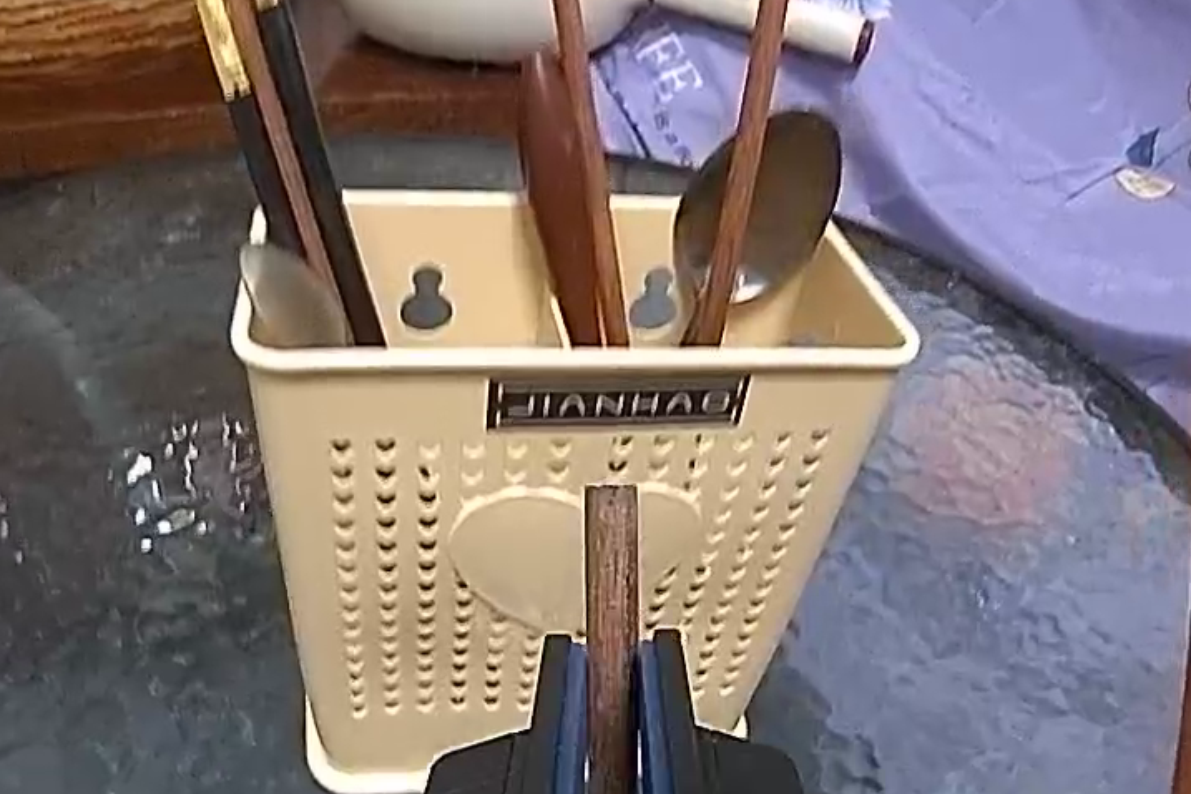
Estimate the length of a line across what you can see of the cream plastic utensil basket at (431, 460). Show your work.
True size ≈ 13.4 cm
Edge pixels: (273, 512), (886, 400)
Size in pixels = sqrt((886 - 273)^2 + (512 - 400)^2) = 623 px
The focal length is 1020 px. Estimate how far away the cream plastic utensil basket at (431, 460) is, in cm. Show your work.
Depth = focal length * true size / size in pixels = 1020 * 13.4 / 623 = 21.9 cm
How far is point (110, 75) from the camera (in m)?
0.677
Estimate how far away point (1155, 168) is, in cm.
75.7
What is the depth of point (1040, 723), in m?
0.329
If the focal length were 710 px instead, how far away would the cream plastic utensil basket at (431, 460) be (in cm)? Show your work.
Depth = focal length * true size / size in pixels = 710 * 13.4 / 623 = 15.3 cm
